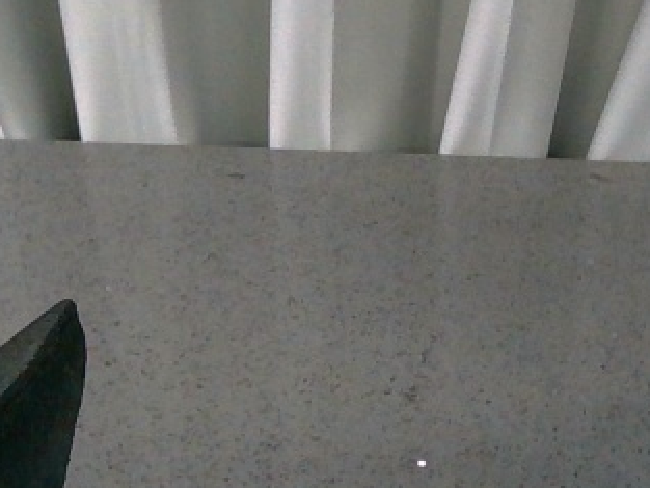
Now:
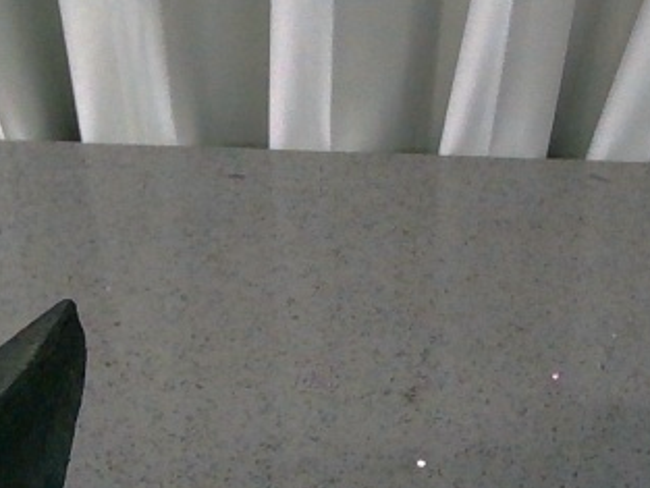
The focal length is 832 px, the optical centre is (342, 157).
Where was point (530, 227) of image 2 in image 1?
[531, 227]
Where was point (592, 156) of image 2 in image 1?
[593, 156]
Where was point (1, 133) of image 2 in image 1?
[0, 132]
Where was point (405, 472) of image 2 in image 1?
[406, 472]
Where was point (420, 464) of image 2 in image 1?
[421, 464]
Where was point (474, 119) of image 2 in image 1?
[475, 118]
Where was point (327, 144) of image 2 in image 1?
[327, 143]
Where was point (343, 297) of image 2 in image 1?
[343, 297]
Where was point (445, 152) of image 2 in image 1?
[446, 151]
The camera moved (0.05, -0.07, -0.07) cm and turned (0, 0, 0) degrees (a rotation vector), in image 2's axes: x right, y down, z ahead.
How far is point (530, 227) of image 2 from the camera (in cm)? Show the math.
Same point in image 1: (531, 227)
Lens distortion: small
With the camera's turn undone = (531, 227) rotated by (0, 0, 0) degrees = (531, 227)
Disparity in x = 531 - 530 = 1 px, too small to triangulate
Depth ≈ 59.2 cm
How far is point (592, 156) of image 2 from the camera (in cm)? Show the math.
Same point in image 1: (593, 156)
Lens distortion: small
With the camera's turn undone = (593, 156) rotated by (0, 0, 0) degrees = (593, 156)
Disparity in x = 593 - 592 = 1 px, too small to triangulate
Depth ≈ 67.6 cm
